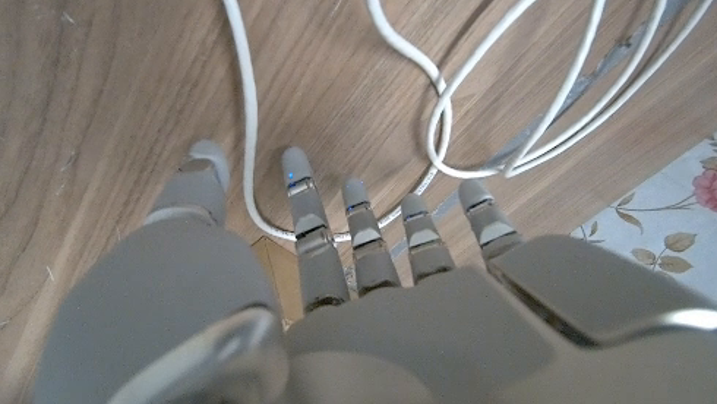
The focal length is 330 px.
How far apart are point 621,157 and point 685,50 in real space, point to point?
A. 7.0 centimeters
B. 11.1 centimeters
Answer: B
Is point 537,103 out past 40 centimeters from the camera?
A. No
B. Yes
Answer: A
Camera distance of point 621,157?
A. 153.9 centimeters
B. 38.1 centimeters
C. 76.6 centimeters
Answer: B
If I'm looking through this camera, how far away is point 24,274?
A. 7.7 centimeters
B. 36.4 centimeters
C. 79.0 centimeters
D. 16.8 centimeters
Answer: D
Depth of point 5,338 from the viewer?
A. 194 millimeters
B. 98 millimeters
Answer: A
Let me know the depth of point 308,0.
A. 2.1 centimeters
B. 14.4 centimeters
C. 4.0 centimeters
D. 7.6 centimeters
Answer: B
